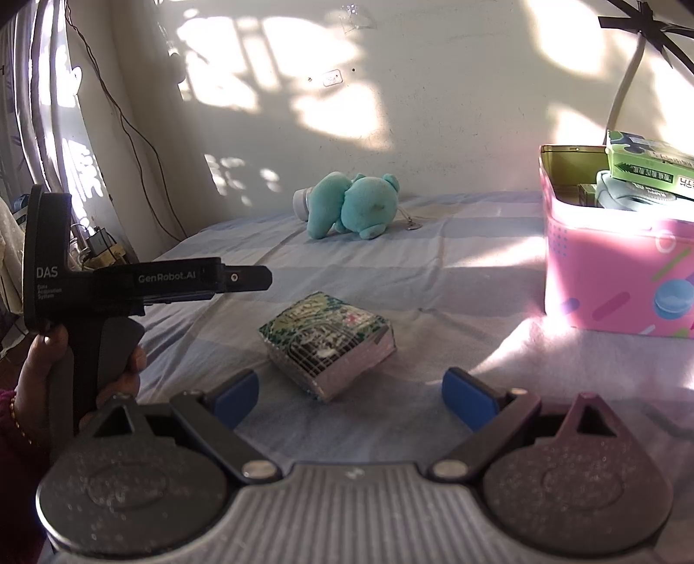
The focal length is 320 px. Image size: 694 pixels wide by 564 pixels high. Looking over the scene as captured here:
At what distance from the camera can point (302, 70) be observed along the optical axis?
43.6 cm

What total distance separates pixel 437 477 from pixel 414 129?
0.48m

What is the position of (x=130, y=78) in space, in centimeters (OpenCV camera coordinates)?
(-59.4, -58.2, 54.5)

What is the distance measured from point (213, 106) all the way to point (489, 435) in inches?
28.00

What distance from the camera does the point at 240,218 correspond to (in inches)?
26.53

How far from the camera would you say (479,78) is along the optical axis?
1.144 ft

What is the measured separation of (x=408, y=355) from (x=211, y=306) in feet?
0.72

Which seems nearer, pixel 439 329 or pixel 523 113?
pixel 439 329

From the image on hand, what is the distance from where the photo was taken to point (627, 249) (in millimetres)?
118

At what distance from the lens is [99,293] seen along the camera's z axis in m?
0.15

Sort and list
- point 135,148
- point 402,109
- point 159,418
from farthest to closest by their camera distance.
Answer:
1. point 135,148
2. point 402,109
3. point 159,418

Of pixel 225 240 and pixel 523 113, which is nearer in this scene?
pixel 523 113

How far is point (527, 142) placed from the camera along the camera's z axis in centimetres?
37.3

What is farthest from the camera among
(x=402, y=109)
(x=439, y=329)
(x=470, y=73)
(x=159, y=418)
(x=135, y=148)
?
(x=135, y=148)

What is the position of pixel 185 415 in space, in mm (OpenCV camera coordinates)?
(-46, 32, 75)

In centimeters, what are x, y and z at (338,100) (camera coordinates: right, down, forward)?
(-2.6, -31.8, 45.0)

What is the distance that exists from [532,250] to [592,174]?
0.743 feet

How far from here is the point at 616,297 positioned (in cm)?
13.4

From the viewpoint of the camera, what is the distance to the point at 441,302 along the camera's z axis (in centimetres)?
22.1

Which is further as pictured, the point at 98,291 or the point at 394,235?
the point at 394,235

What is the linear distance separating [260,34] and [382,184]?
39.1cm

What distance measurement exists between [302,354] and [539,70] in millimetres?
458

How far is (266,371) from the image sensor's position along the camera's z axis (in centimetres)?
20.7
